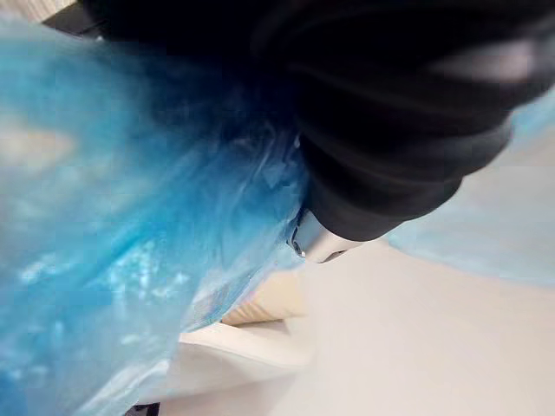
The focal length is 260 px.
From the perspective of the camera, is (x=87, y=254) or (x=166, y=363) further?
(x=166, y=363)

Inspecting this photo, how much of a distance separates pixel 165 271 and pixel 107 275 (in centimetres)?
1.2

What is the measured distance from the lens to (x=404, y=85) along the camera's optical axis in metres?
0.048

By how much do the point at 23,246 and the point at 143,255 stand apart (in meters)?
0.022

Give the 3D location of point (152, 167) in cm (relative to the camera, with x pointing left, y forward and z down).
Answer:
(3.3, 6.5, -1.2)

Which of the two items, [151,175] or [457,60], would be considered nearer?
[457,60]

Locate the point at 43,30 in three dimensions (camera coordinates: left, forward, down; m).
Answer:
(0.050, 0.054, -0.038)

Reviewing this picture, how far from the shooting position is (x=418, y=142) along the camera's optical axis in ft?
0.179

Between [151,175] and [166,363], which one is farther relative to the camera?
[166,363]

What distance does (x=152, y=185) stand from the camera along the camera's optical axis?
65mm

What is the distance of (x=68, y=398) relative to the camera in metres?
0.055

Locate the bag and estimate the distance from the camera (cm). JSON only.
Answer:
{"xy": [105, 243], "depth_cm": 6.0}

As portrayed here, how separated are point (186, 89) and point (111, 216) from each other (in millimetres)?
38

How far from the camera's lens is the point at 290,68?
63mm

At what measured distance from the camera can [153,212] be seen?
0.066 meters

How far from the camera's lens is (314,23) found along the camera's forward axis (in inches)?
1.97

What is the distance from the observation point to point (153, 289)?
0.067 m
